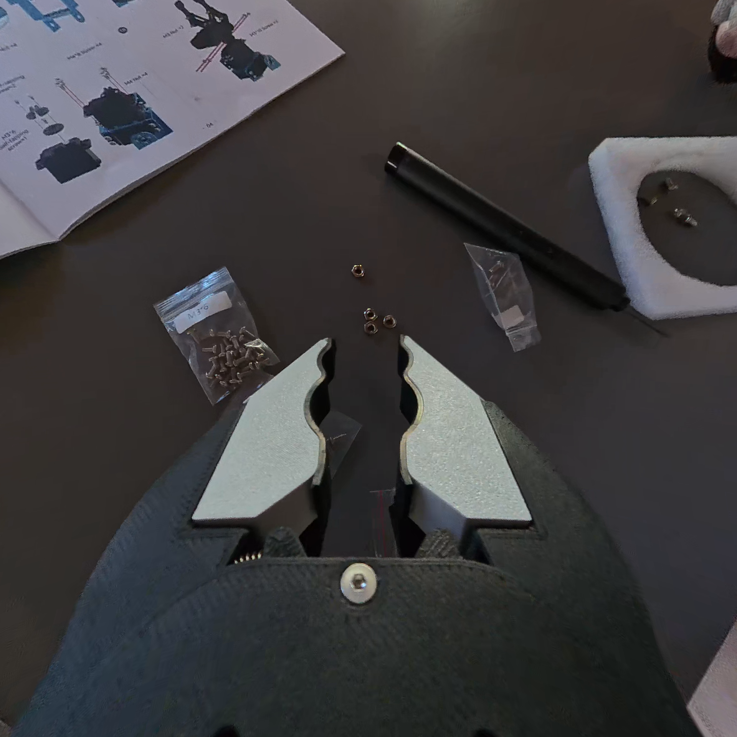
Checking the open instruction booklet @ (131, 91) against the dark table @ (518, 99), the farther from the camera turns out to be the dark table.
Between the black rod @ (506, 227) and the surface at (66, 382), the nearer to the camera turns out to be the surface at (66, 382).
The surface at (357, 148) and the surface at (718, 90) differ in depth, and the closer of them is the surface at (357, 148).
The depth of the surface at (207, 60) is 19 cm.
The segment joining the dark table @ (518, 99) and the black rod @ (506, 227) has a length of 11 cm.
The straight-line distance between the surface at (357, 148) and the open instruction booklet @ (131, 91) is 14 cm.
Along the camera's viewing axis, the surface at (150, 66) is 19 cm out.
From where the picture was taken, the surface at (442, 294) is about 18 cm away.
